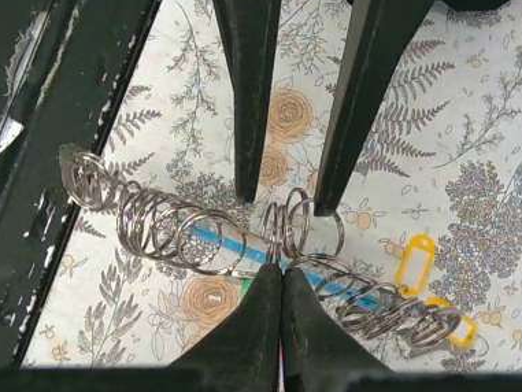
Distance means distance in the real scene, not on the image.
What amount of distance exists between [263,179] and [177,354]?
5.53 inches

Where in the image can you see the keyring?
[165,228]

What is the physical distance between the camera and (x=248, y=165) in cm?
12.7

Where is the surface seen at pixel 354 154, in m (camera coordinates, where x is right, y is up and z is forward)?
(0.022, 0.010, 0.125)

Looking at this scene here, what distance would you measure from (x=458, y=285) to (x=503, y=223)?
0.06m

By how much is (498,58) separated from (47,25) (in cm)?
34.2

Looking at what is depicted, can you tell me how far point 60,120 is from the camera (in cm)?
38.4

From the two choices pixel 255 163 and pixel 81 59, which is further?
pixel 81 59

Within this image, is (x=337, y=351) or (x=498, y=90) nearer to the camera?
(x=337, y=351)

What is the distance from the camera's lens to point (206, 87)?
15.63 inches

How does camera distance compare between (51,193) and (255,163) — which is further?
(51,193)

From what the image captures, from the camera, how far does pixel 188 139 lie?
39.3 cm

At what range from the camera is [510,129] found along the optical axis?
0.42m

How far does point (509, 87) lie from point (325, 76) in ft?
0.50

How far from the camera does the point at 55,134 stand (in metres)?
0.38

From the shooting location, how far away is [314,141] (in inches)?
15.89

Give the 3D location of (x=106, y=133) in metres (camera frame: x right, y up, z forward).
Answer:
(-0.110, 0.044, 0.388)

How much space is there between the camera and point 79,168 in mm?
372
